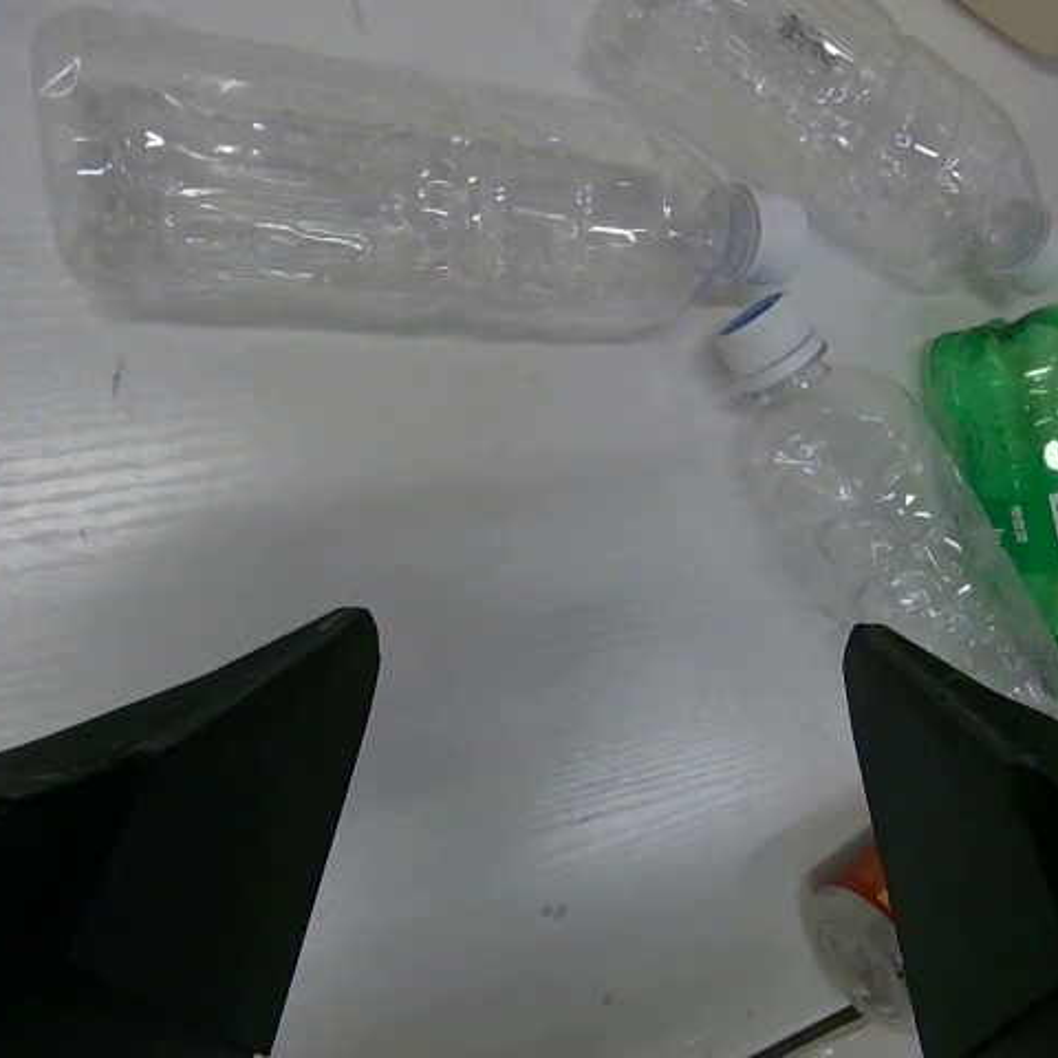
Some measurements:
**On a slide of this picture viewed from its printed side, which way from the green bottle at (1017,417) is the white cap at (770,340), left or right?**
Left

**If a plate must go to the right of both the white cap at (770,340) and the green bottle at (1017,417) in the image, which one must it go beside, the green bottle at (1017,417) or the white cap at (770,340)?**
The green bottle

